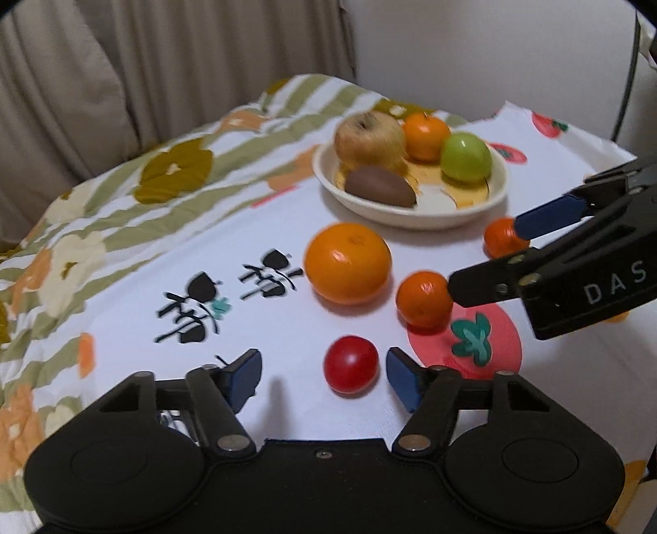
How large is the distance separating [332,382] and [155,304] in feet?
0.578

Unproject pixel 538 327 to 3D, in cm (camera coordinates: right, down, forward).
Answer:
(7.2, 1.4, 8.4)

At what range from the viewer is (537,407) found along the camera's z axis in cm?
6.7

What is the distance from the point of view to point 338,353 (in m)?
0.166

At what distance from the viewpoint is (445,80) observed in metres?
0.887

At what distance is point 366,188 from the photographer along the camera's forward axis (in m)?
0.241

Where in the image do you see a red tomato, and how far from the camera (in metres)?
(351, 364), 0.163 metres

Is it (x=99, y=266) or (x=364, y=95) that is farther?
(x=364, y=95)

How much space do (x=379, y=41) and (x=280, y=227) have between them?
124.2 centimetres

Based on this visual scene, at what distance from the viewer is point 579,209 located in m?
0.132

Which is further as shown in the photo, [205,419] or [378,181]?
[378,181]

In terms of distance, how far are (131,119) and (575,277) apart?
4.140ft

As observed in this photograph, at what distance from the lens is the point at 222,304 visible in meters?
0.232

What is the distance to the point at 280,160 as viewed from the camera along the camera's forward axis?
2.353 feet

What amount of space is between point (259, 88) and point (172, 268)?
1217 mm

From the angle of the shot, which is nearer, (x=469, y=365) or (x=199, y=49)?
(x=469, y=365)

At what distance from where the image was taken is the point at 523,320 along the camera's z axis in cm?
18.6

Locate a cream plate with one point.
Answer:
(465,212)

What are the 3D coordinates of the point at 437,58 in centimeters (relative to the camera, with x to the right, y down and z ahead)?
(41.9, -83.5, 83.9)
